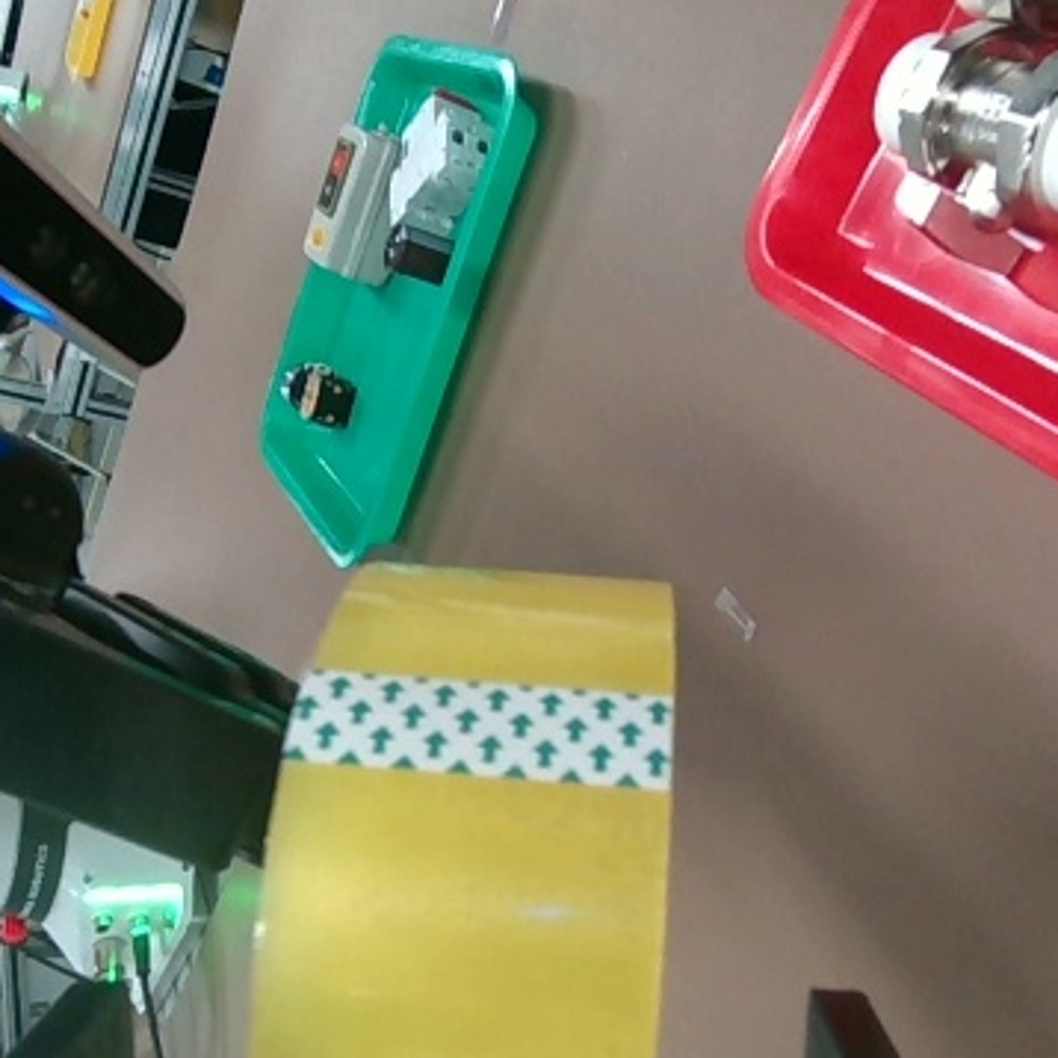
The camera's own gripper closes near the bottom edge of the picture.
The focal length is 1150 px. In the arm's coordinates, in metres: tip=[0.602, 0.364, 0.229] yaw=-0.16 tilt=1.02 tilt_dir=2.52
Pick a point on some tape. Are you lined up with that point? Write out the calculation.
Tape: at (462, 920)
Spot straight below the gripper: (481, 1014)
Gap right in the picture ≈ 0.021 m
Gap up in the picture ≈ 0.014 m
Picture right, in the arm's axes = (cos(yaw), sin(yaw)) = (cos(-0.16), sin(-0.16)) = (0.987, -0.159)
Picture up, in the arm's axes = (-sin(yaw), cos(yaw)) = (0.159, 0.987)
Move = gap right × picture right + gap up × picture up = 0.021 × (0.987, -0.159) + 0.014 × (0.159, 0.987) = (0.023, 0.010) m
Goal = tip + move = (0.602, 0.364) + (0.023, 0.010) = (0.625, 0.374) m
Distance to move = √(0.023² + 0.010²) = 0.025 m
Lined up (within 0.02 m)? 0.025 ≥ 0.02, so no
